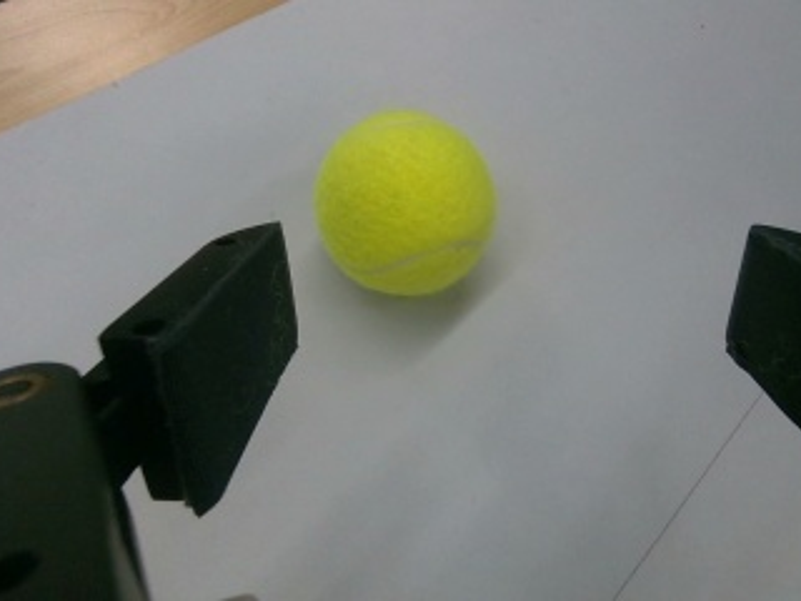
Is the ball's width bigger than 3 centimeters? Yes
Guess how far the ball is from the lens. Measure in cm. 17.2
